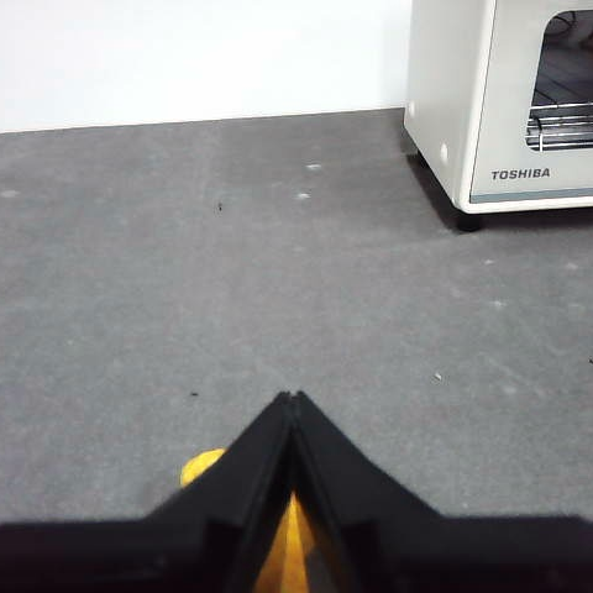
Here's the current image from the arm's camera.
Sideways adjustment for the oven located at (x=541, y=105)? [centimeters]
For the oven located at (x=541, y=105): 16.3 cm right.
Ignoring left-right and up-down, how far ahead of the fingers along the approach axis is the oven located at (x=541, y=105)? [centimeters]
28.4 cm in the pointing direction.
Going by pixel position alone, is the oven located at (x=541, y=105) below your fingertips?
No.
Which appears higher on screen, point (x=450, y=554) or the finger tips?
In the picture, the finger tips appear higher than point (x=450, y=554).
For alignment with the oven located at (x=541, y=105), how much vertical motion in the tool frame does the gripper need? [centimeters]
Approximately 5.9 cm up.
